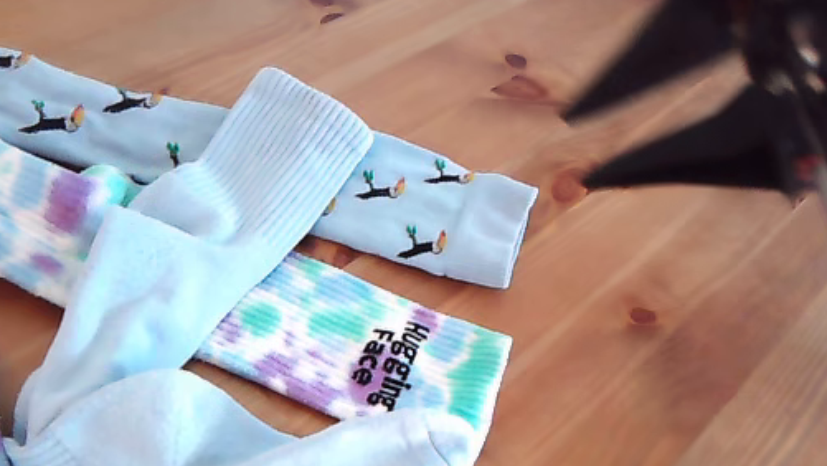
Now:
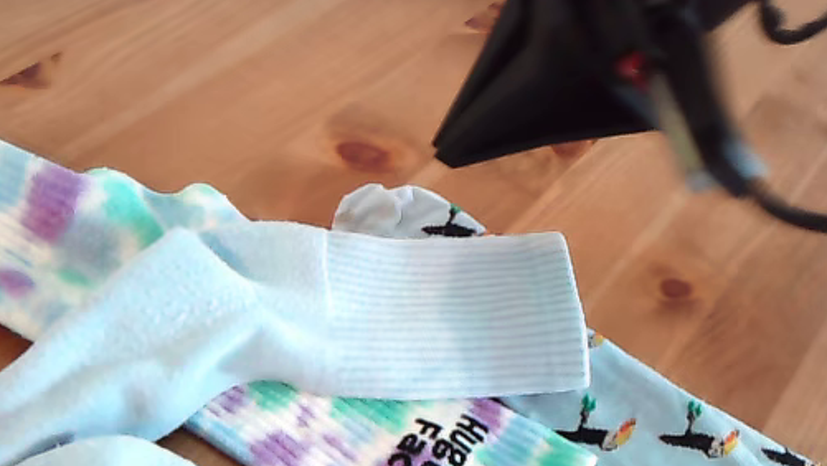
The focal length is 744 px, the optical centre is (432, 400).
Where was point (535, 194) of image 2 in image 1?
[535, 229]
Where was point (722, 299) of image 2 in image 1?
[681, 328]
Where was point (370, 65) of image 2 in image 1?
[409, 118]
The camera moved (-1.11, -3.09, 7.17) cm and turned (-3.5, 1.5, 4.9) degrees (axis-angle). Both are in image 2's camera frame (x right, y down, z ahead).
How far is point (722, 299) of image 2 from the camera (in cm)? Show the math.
Same point in image 1: (681, 328)
Lens distortion: small
With the camera's turn undone = (681, 328) rotated by (3.5, -1.5, -4.9) degrees = (653, 262)
Parallax in x = 653 − 722 = -69 px
Pixels from centre = 653 − 432 = 221 px
Depth = (focal length × move right − pixels from centre × move ahead) ÷ parallax = (744 × (-1.11) − 221 × 7.17) ÷ (-69) = (-825.84 − 1584.57) ÷ (-69) = -2410.41 ÷ (-69) = 34.9 cm
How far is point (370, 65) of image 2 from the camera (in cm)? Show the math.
Same point in image 1: (409, 118)
Lens distortion: small
With the camera's turn undone = (409, 118) rotated by (3.5, -1.5, -4.9) degrees = (362, 68)
Parallax in x = 362 − 370 = -8 px, too small to triangulate
Estimated depth ≈ 35.5 cm
